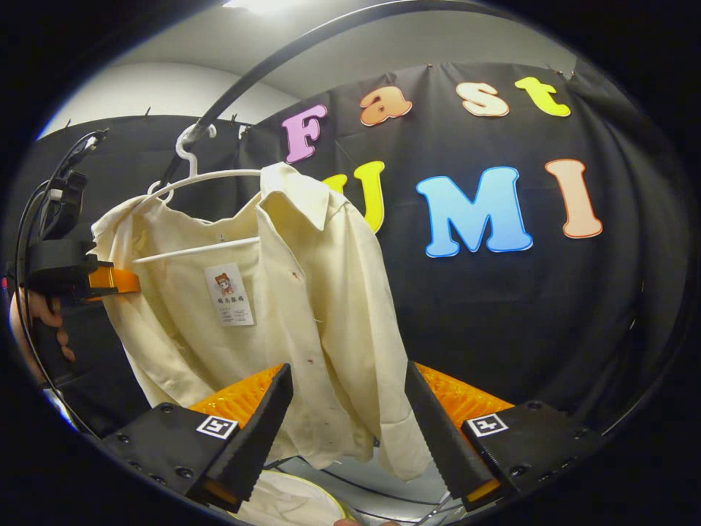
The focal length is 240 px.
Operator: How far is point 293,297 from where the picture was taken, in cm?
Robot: About 20.3 centimetres.
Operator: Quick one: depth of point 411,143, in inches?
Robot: About 29.7 inches.
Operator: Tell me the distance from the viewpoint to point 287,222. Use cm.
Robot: About 21.5 centimetres.
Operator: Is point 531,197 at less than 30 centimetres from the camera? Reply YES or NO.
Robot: NO.
